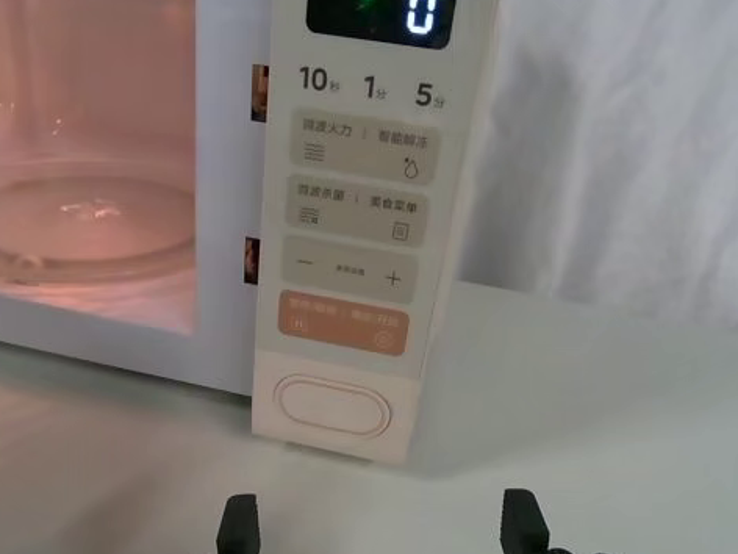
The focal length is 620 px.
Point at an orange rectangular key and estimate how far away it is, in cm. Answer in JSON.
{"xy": [347, 324], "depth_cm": 27.8}
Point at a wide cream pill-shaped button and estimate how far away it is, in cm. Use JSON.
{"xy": [335, 406], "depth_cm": 29.9}
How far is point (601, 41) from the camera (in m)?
0.523
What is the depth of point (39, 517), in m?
0.274
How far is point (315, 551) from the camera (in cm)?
27.7
